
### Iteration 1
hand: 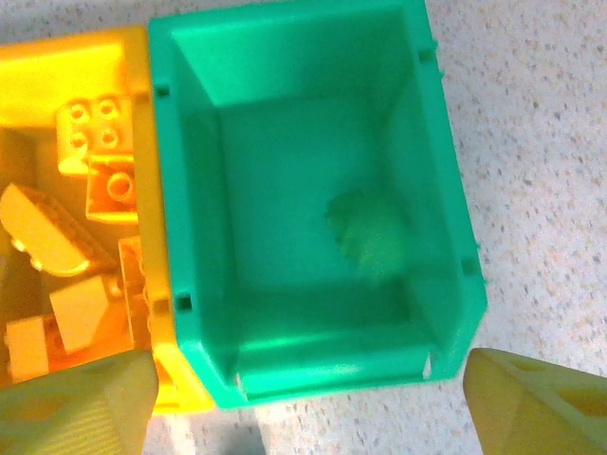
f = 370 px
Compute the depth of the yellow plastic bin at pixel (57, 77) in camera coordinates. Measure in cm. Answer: 17.6
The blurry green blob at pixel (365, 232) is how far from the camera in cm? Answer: 20.9

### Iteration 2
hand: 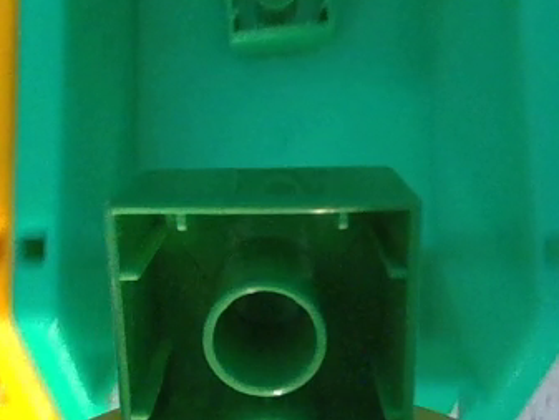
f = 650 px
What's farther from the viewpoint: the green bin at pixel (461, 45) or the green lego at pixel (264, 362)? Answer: green bin

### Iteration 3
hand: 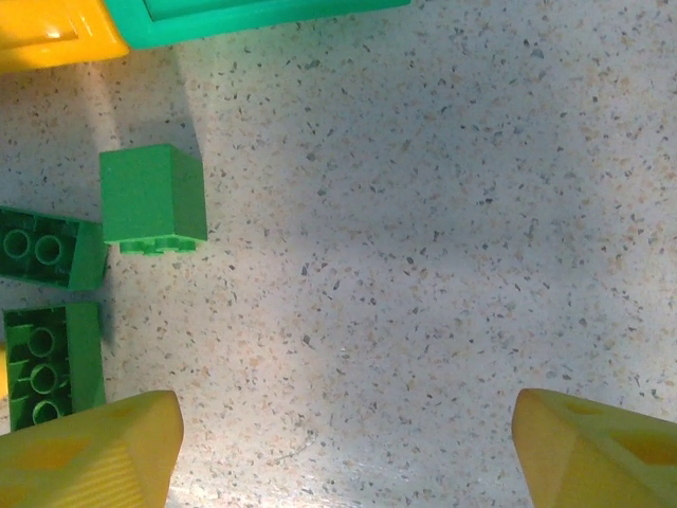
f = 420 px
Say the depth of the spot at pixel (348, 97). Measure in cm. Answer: 19.2
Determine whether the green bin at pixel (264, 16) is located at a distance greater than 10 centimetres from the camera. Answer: yes

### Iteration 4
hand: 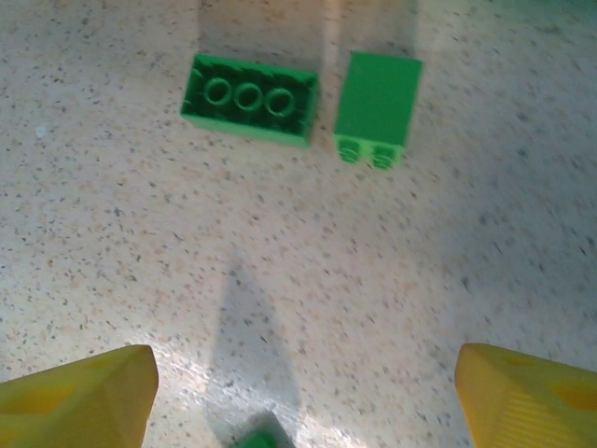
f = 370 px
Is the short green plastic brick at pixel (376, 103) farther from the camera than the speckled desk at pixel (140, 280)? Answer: no
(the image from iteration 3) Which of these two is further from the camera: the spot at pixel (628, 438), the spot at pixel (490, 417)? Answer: spot at pixel (490, 417)
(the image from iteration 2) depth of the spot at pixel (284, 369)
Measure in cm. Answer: 7.2
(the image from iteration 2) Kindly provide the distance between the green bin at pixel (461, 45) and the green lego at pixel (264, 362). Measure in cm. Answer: 13.6
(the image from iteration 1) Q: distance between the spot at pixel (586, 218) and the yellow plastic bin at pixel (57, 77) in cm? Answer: 29.8
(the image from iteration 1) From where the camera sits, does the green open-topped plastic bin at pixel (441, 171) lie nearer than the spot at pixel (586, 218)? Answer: yes
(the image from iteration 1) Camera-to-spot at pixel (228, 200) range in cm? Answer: 22.4
